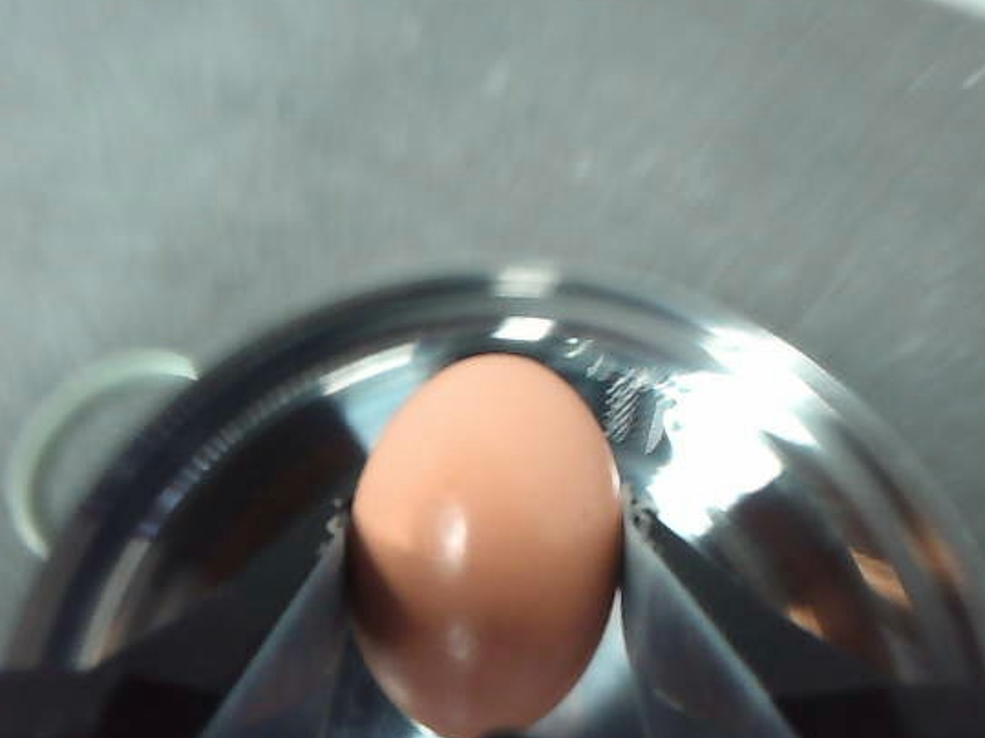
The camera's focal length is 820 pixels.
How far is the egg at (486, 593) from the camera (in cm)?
12.1
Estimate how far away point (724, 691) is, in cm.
8.9
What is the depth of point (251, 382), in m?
0.224
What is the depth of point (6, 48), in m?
0.500
